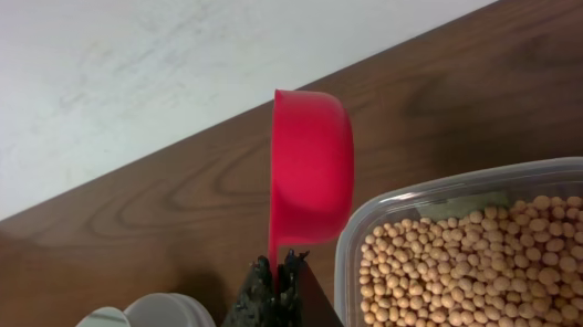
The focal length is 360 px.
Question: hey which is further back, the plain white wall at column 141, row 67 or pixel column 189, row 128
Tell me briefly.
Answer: Pixel column 189, row 128 is the more distant one.

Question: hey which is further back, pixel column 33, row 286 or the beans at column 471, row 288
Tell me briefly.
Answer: Pixel column 33, row 286 is the more distant one.

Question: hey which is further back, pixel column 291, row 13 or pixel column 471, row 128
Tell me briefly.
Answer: Pixel column 291, row 13 is the more distant one.

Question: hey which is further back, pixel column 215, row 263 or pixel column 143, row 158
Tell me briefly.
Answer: Pixel column 143, row 158 is the more distant one.

